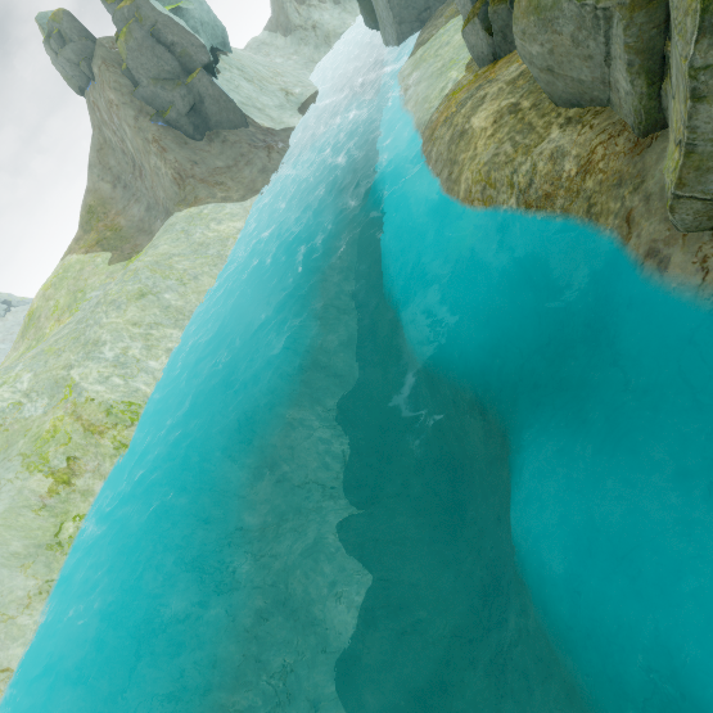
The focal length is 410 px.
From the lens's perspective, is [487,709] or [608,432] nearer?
[608,432]

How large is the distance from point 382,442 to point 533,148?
1430 cm

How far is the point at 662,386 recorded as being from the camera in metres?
7.10

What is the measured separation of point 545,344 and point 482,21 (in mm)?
11682

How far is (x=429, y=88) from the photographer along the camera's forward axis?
1882cm

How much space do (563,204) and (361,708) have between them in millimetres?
14546

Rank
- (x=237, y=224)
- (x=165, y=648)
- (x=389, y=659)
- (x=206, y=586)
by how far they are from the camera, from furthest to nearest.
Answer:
1. (x=237, y=224)
2. (x=206, y=586)
3. (x=165, y=648)
4. (x=389, y=659)

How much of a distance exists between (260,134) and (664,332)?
3684 centimetres

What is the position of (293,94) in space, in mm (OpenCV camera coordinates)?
(-6165, -25428, 39817)

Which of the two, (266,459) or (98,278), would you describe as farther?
(98,278)

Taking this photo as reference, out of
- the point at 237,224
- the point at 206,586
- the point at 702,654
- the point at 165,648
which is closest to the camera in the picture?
the point at 702,654

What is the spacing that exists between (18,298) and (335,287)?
69.4m

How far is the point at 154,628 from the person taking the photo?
46.4 feet

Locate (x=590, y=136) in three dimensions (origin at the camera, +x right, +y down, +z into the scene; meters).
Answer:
(4.76, -4.48, 8.61)

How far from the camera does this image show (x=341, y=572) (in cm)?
1469

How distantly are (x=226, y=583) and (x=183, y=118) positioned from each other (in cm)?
3385

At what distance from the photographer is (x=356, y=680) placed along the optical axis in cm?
1257

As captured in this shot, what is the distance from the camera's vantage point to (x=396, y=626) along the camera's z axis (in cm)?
1343

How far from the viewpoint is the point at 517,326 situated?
11.3m

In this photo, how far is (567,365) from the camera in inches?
378

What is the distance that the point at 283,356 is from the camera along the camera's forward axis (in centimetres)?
2099

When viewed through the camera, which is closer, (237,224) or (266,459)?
(266,459)

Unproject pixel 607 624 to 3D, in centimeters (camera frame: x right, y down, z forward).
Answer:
(431, 464, 725)
